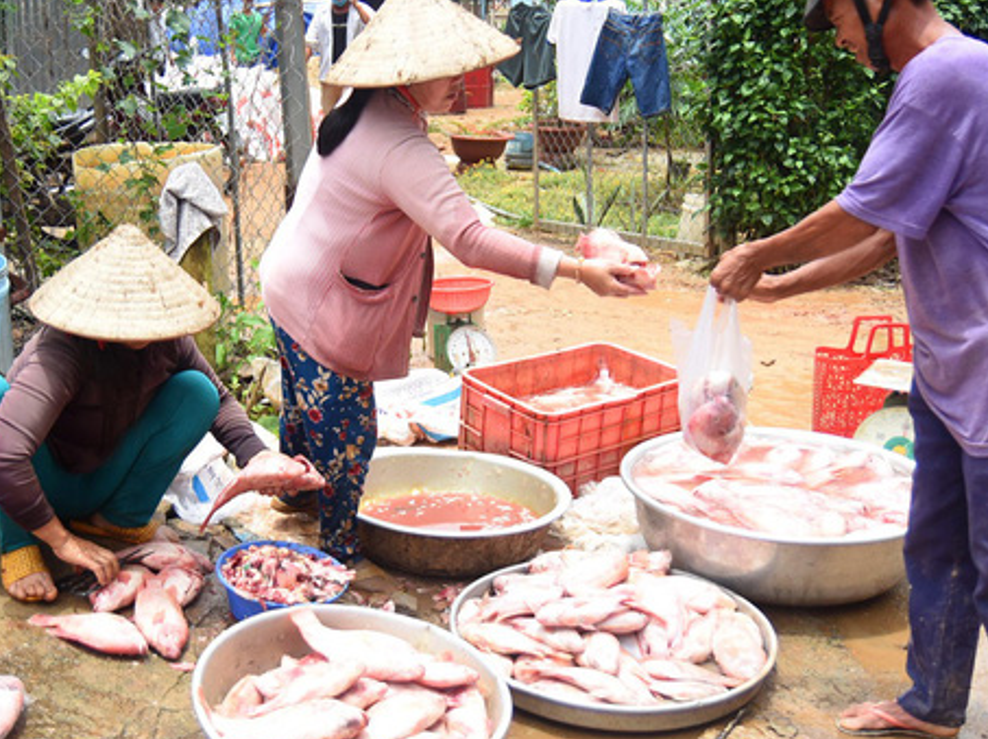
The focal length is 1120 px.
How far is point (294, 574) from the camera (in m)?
3.225
